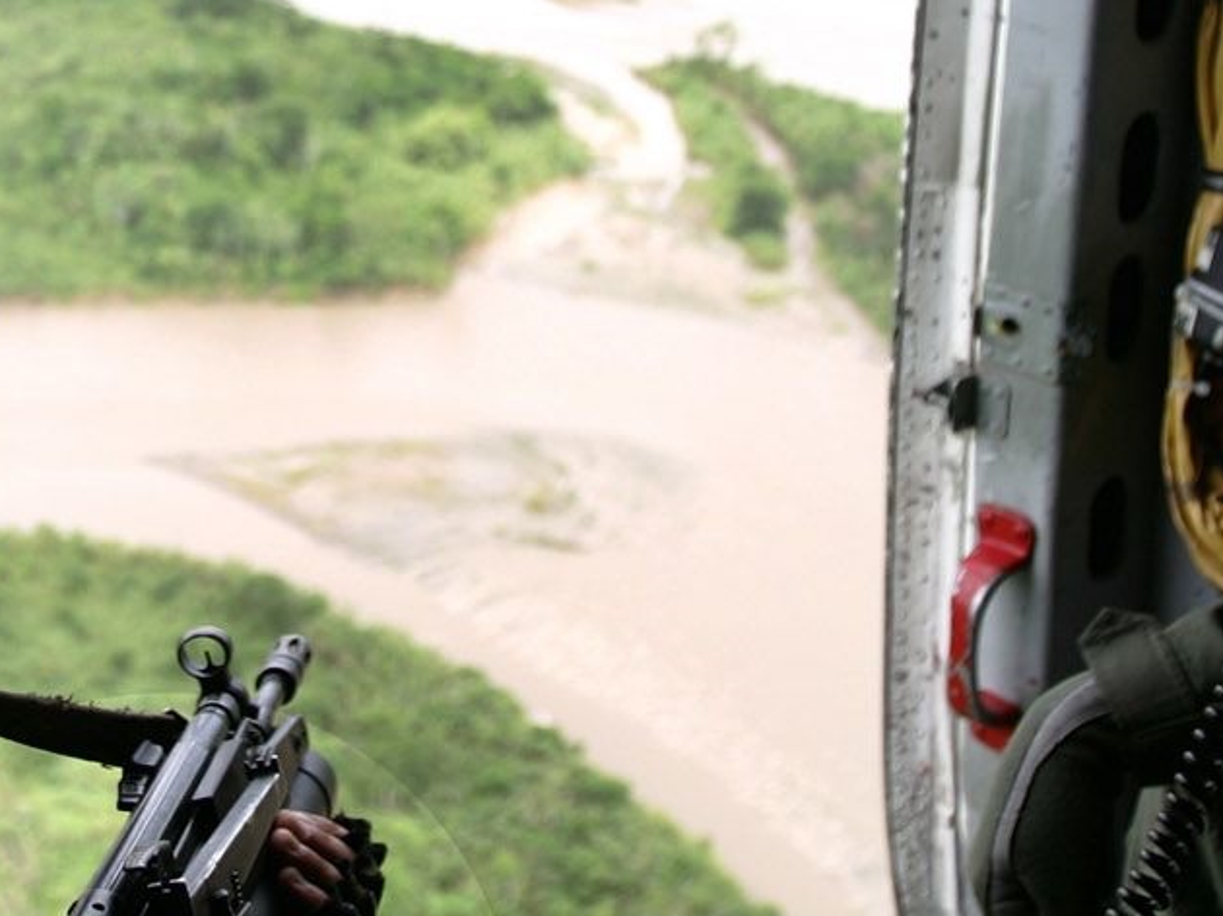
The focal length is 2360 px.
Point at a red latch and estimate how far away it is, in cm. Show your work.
Position in the image: (967, 618)
Endpoints: (975, 736), (996, 505)
Apparent span = sqrt((996 - 975)^2 + (736 - 505)^2) = 232 px
Actual span: about 13.4 cm
Depth = focal length * actual span / apparent span = 2360 * 13.4 / 232 = 136.3 cm
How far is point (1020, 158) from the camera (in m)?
1.330
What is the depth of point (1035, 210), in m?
1.325
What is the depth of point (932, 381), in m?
1.392
